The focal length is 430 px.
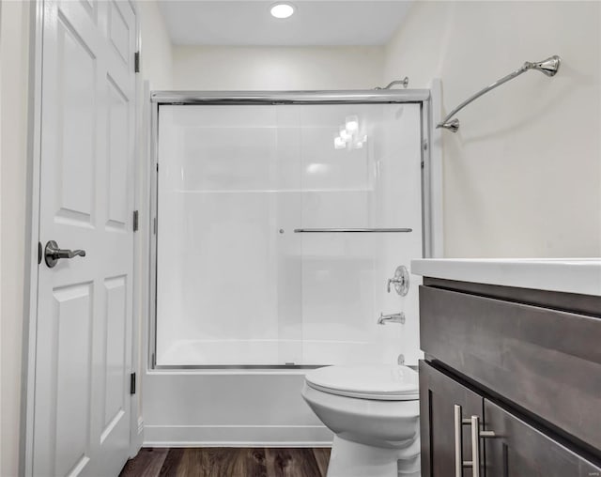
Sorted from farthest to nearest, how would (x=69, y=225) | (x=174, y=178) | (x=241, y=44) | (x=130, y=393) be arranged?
(x=241, y=44)
(x=174, y=178)
(x=130, y=393)
(x=69, y=225)

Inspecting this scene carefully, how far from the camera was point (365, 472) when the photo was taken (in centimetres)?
140

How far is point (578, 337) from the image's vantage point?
47 cm

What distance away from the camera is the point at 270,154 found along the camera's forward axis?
2.24 metres

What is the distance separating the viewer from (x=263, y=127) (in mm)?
2227

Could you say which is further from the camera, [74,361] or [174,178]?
[174,178]

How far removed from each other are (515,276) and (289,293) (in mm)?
1711

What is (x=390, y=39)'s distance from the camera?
2.99m

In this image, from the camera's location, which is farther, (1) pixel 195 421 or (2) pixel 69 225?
(1) pixel 195 421

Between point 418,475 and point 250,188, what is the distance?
1498mm

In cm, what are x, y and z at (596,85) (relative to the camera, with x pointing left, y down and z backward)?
(-74, -38, -107)

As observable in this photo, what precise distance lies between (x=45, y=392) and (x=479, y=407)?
1002 millimetres

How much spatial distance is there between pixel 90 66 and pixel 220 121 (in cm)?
90

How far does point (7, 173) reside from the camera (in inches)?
36.2

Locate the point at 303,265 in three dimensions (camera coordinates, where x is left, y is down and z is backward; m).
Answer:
(-0.02, 0.14, -2.23)

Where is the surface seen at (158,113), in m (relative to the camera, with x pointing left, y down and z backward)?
(0.71, -0.62, -2.12)

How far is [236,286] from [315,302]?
43cm

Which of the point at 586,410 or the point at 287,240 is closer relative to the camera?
the point at 586,410

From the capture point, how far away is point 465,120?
5.88ft

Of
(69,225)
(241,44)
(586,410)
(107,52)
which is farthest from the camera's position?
(241,44)

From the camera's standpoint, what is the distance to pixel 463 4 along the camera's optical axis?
1.81m

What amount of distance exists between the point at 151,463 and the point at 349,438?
0.92m

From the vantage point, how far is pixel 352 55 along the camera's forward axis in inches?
123
